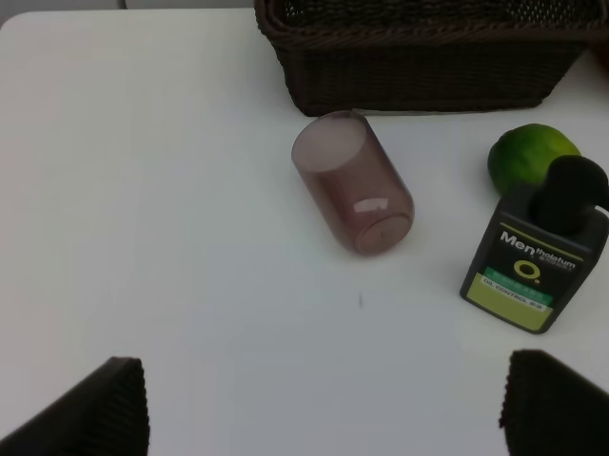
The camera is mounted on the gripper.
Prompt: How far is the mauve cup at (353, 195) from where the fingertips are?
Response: The fingertips are 288 millimeters from the mauve cup at (353, 195).

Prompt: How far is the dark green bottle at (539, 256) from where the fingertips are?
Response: The fingertips are 253 millimeters from the dark green bottle at (539, 256).

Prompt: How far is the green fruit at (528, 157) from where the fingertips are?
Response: The fingertips are 366 millimeters from the green fruit at (528, 157).

